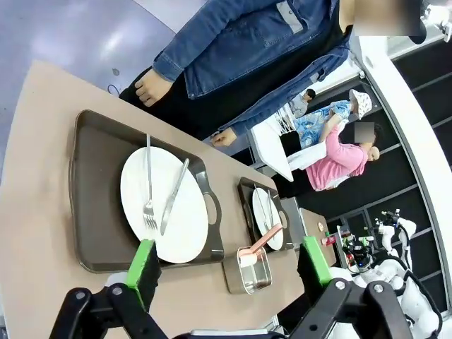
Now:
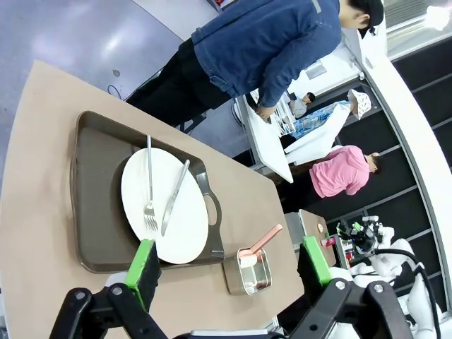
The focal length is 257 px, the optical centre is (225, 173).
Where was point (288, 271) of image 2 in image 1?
[288, 270]
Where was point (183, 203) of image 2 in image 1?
[183, 202]
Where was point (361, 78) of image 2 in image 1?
[362, 76]
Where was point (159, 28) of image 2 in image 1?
[158, 27]
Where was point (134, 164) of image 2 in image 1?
[133, 163]
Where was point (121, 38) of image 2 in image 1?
[120, 37]
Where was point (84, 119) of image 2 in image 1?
[83, 118]
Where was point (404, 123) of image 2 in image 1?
[404, 121]
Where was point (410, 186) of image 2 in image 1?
[410, 185]
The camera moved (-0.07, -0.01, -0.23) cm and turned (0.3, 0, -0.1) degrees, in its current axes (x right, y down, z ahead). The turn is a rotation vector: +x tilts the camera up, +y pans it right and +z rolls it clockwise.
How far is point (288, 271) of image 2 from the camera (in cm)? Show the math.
In image 1: (288, 270)
Lens distortion: too large to triangulate
Estimated depth ≈ 102.0 cm
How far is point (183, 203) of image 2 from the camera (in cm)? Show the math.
In image 1: (183, 202)
Lens distortion: small
With the camera's turn undone = (183, 202) rotated by (-0.3, 0, 0.1) degrees = (183, 203)
Parallax in x = 183 - 183 = 0 px, too small to triangulate
Estimated depth ≈ 58.4 cm
